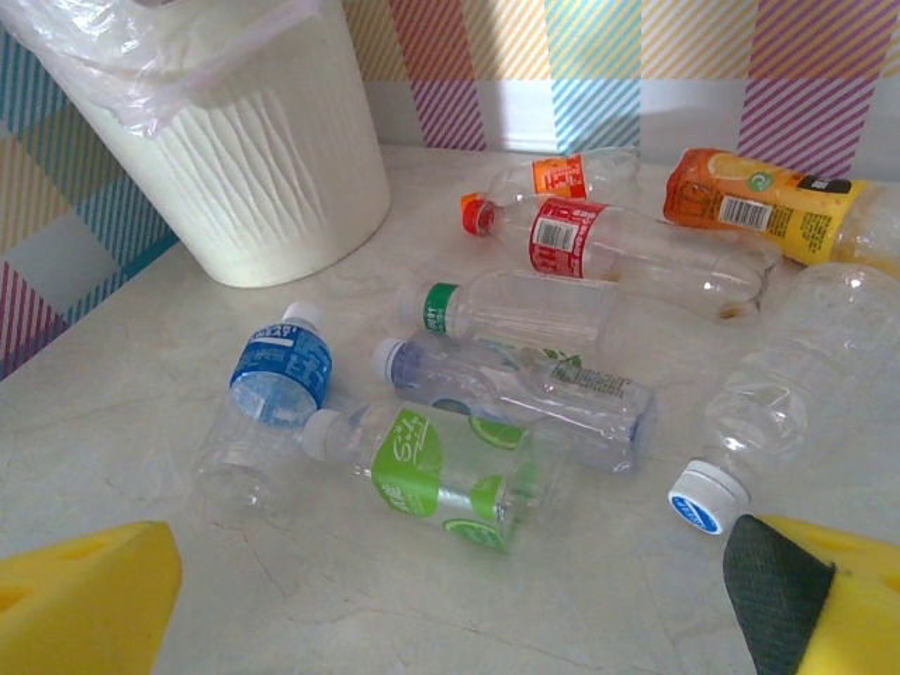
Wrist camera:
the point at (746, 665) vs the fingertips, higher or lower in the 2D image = Lower.
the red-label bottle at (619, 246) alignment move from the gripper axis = Right 121 mm, then down 41 mm.
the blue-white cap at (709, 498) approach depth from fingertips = 136 mm.
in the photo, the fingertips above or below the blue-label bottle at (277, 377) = Below.
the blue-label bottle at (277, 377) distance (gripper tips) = 292 mm.
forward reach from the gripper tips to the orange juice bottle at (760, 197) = 320 mm.
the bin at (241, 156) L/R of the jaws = Left.
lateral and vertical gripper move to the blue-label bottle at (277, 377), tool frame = Left 111 mm, then down 110 mm.
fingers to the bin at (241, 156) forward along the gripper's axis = 390 mm.
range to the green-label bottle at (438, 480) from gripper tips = 191 mm.
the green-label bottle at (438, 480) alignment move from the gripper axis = Left 5 mm, then down 116 mm.
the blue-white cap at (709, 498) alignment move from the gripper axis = Right 126 mm, then down 112 mm.
